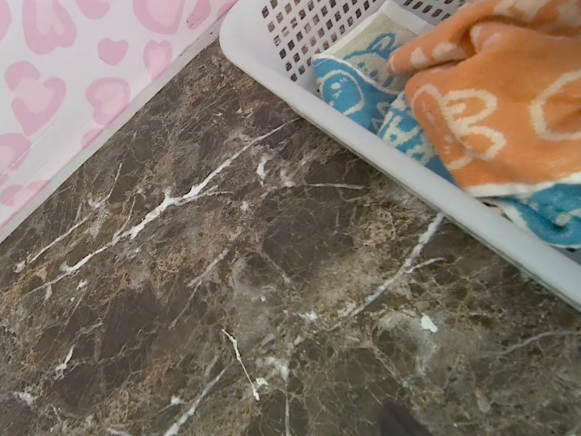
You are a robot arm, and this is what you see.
### Could you tell me how far apart the surface at (45, 52) and the surface at (299, 239) really are?
Options: 18 cm | 31 cm
31 cm

### How much distance separates the camera from the surface at (45, 52)?
Options: 69 cm | 36 cm
36 cm

### Who is nearer to the camera, the surface at (82, 188) or the surface at (103, 432)?
Options: the surface at (103, 432) | the surface at (82, 188)
the surface at (103, 432)

### For this photo, is the surface at (499, 36) or the surface at (299, 239) closer to the camera?
Options: the surface at (299, 239) | the surface at (499, 36)
the surface at (499, 36)

